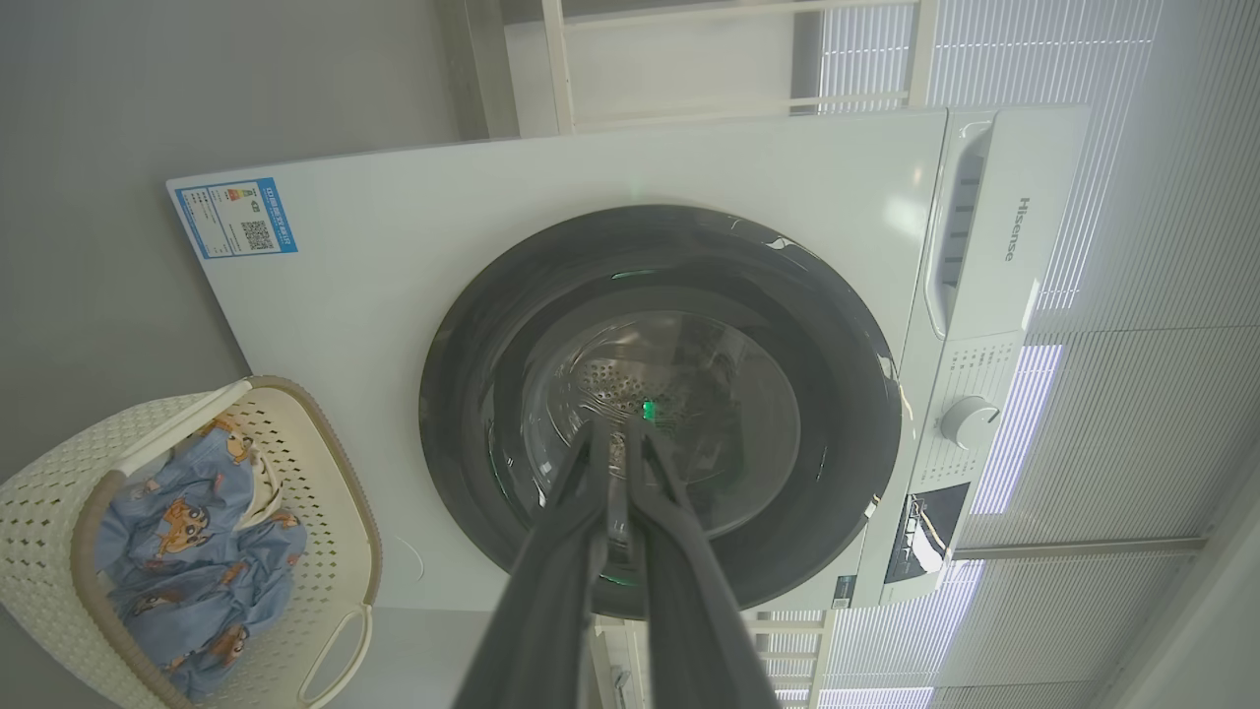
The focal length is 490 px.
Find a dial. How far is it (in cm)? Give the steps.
Pixel: (969, 421)
Endpoints: (956, 445), (984, 399)
Span in pixels = √((984 − 956)² + (445 − 399)²) = 54 px
True span ≈ 5.4 cm
Distance from the camera = focal length × true span ÷ span in pixels = 490 × 5.4 ÷ 54 = 49.0 cm
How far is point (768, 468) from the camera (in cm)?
54.4
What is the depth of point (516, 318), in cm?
45.1
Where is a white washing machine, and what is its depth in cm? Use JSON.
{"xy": [395, 294], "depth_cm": 47.2}
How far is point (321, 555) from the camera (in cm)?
54.5
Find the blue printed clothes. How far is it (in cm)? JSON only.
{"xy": [198, 560], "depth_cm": 40.6}
